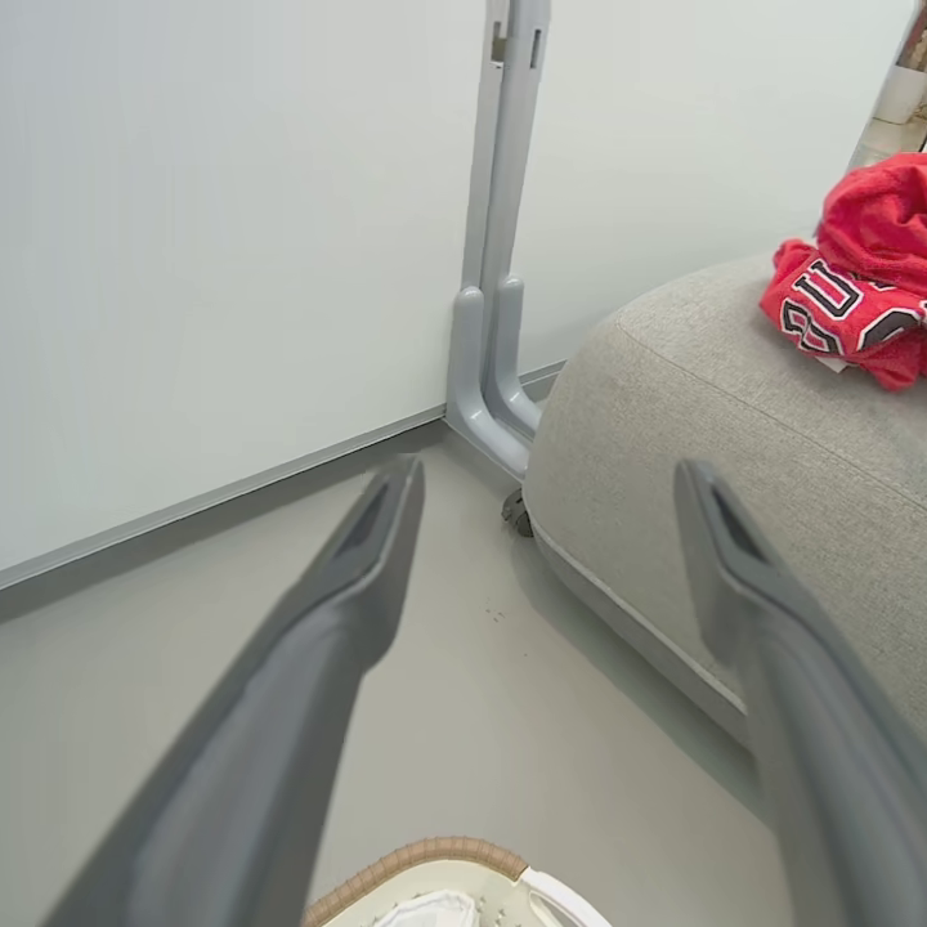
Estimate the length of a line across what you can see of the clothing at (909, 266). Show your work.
Actual span ≈ 15.8 cm
Edge pixels: (892, 389), (925, 153)
Apparent span = √((925 - 892)² + (389 - 153)²) = 238 px
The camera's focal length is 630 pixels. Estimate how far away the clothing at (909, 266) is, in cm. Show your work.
Depth = focal length · actual span / apparent span = 630 · 15.8 / 238 = 41.8 cm
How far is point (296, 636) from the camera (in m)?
0.076
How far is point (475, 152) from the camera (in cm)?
67.1
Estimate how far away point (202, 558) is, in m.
0.685
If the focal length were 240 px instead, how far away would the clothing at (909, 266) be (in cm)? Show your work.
Depth = focal length · actual span / apparent span = 240 · 15.8 / 238 = 15.9 cm
